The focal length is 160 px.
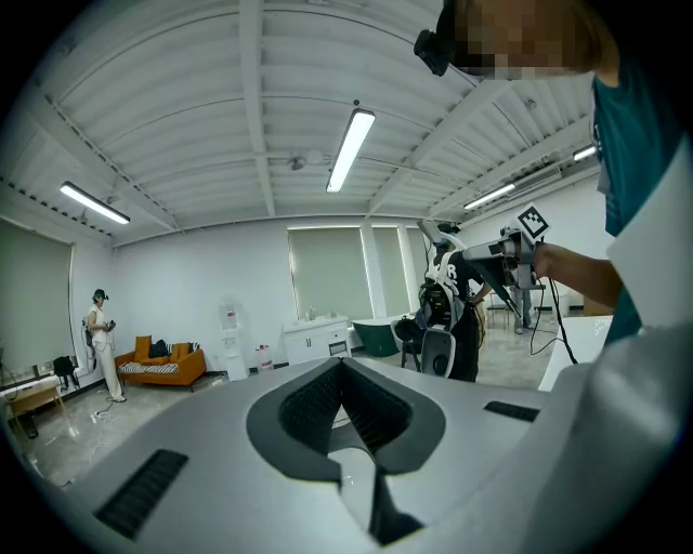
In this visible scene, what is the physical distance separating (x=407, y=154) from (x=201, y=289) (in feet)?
13.462

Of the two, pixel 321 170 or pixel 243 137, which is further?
pixel 321 170

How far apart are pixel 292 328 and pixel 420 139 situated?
322.9cm

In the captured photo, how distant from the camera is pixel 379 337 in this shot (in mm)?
2651

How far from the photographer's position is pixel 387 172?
2.348 m

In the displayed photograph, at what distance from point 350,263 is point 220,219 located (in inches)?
106.32

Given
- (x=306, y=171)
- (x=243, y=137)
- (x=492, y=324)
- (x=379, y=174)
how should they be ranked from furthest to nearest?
1. (x=492, y=324)
2. (x=379, y=174)
3. (x=306, y=171)
4. (x=243, y=137)

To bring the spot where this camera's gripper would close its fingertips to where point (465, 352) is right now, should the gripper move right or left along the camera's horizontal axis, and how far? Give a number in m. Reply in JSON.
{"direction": "right", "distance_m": 0.954}

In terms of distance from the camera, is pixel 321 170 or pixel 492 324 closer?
pixel 321 170

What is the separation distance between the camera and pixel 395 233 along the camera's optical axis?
13.078 feet

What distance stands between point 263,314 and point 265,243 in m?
1.334

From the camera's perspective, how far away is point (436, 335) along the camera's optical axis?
4.102 ft

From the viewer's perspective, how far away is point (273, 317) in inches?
110.96

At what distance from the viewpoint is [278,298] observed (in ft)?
9.517

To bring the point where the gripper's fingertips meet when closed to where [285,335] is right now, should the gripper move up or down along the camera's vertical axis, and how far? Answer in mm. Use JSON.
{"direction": "down", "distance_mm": 843}

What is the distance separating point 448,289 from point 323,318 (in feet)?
7.574

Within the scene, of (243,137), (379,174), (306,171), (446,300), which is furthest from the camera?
(379,174)

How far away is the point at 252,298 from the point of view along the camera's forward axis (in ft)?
8.993

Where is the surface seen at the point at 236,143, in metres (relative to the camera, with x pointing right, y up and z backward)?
(-1.200, 1.469, -1.285)

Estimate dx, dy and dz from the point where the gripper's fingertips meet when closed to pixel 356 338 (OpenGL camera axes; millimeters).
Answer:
(201, -1167, -3028)

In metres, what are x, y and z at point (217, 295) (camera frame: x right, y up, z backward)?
(-2.358, -0.345, -2.525)

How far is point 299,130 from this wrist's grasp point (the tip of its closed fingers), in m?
2.109

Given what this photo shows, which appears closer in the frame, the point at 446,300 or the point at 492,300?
the point at 446,300

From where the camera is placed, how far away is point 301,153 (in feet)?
4.684

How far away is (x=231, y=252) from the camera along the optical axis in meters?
2.695

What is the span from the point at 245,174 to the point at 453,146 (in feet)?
9.755

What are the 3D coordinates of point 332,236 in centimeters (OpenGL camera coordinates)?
(-28.5, 87.4, -342.9)
